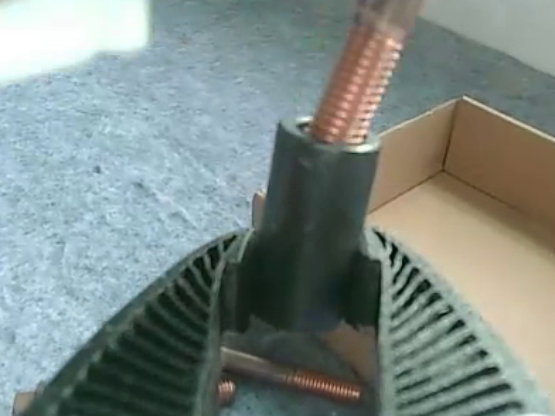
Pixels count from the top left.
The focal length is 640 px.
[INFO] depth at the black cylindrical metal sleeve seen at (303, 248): 11.1 centimeters
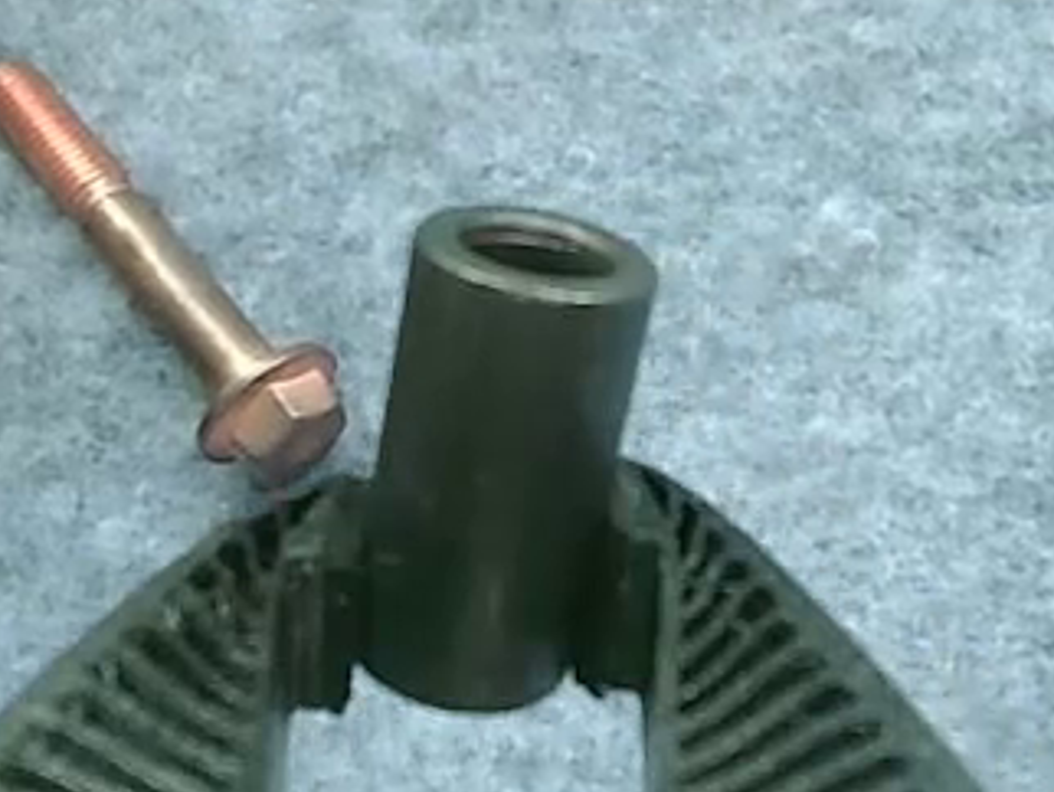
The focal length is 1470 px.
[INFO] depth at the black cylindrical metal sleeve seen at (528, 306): 10.5 centimeters
